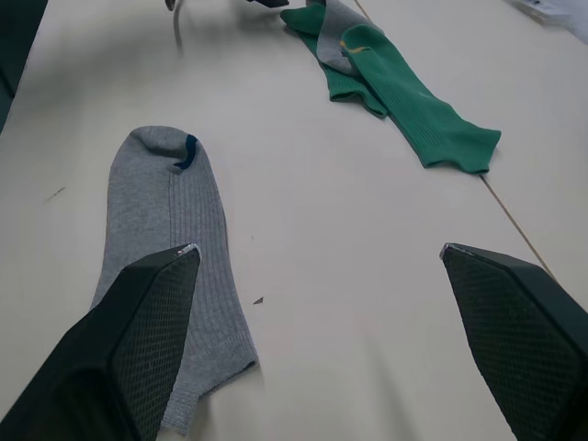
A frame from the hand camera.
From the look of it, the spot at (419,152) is 340 mm from the camera.
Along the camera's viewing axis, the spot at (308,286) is 237 mm out.
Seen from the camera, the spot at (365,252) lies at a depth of 262 mm.
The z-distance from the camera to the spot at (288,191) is 285 mm.
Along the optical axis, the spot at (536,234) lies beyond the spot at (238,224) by 47 mm.
